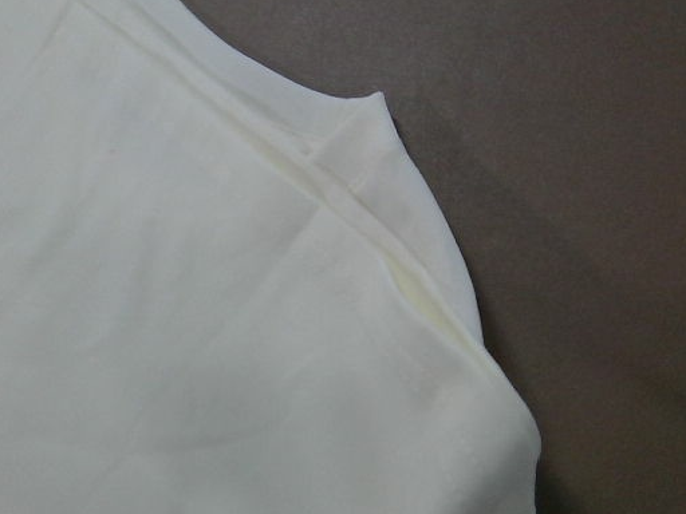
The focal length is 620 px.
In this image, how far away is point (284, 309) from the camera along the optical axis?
23.7cm

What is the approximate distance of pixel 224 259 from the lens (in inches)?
10.00

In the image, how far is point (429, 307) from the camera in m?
0.210

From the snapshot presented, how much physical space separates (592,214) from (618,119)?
0.035 meters

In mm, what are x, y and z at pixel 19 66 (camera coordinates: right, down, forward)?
(-171, -101, 334)

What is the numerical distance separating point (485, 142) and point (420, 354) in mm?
84

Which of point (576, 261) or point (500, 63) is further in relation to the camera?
point (500, 63)

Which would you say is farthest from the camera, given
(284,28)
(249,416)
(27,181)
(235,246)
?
(27,181)

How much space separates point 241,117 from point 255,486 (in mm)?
151

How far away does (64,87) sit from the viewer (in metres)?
0.315

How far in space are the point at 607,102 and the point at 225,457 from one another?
0.189 meters

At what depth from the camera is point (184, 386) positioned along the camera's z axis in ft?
0.808

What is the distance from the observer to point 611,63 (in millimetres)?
220

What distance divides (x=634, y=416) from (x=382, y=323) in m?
0.085

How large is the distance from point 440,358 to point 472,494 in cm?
4.5

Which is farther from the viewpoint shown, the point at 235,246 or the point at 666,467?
the point at 235,246

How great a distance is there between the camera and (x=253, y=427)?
0.231m

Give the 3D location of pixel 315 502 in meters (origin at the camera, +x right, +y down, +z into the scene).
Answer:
(-0.009, 0.084, 0.211)

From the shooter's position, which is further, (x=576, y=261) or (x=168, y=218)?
(x=168, y=218)

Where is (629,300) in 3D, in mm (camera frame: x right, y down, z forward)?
(93, 14, 198)

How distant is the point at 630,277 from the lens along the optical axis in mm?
200

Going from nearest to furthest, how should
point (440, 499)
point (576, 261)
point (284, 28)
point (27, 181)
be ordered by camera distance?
1. point (440, 499)
2. point (576, 261)
3. point (284, 28)
4. point (27, 181)

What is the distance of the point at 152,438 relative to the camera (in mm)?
246
